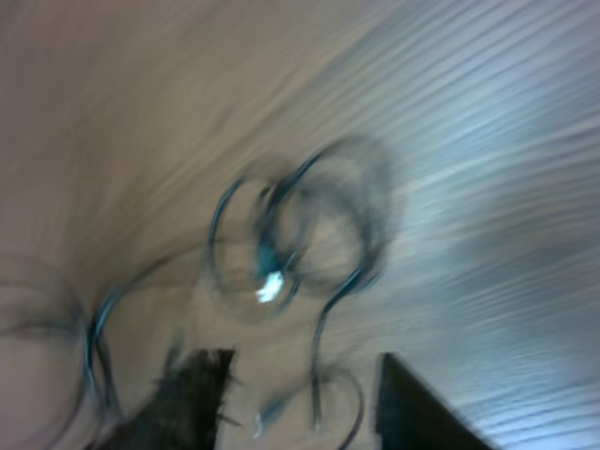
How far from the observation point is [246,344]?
37.9cm

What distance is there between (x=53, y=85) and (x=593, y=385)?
568 millimetres

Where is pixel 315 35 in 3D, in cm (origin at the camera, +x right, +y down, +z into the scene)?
(1.2, -14.7, 31.3)

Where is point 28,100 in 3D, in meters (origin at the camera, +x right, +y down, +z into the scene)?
(-0.317, -0.145, 0.472)

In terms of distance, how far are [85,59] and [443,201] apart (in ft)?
1.27

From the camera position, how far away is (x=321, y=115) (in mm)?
319

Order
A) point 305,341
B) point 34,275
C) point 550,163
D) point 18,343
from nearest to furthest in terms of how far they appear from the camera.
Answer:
1. point 550,163
2. point 305,341
3. point 34,275
4. point 18,343

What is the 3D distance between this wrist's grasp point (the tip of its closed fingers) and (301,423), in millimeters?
305

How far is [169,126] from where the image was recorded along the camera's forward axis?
386 millimetres

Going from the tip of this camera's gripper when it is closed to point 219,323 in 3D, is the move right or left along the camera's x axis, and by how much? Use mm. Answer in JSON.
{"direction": "left", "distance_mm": 78}

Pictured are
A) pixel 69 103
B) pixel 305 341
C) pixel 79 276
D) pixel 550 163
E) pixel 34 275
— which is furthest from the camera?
pixel 34 275

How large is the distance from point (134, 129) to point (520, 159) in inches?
13.63

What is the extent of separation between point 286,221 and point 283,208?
12mm

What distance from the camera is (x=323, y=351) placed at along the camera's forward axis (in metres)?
0.34

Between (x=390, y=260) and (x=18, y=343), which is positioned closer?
(x=390, y=260)

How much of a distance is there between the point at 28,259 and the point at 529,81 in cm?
56.8

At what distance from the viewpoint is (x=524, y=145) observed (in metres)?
0.26

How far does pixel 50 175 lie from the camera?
471 millimetres

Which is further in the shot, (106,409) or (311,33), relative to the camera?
(106,409)

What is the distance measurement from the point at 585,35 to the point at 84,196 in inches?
18.51

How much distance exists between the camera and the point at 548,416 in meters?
0.28

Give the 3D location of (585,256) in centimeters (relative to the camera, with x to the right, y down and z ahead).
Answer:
(18.2, 2.0, 25.4)

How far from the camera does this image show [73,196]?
45.9 centimetres

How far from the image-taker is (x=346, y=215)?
320mm

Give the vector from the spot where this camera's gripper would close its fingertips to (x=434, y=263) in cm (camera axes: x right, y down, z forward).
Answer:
(9.8, -0.6, 20.1)

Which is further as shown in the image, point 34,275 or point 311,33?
point 34,275

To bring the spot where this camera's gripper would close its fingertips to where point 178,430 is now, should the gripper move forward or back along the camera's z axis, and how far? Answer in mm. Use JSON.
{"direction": "back", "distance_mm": 35}
